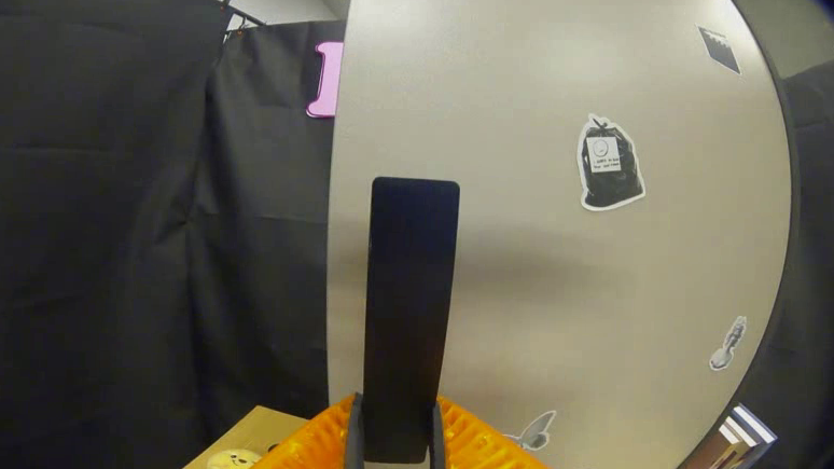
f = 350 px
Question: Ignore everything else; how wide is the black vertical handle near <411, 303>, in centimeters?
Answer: 2.9

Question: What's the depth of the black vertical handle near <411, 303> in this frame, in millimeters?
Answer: 125

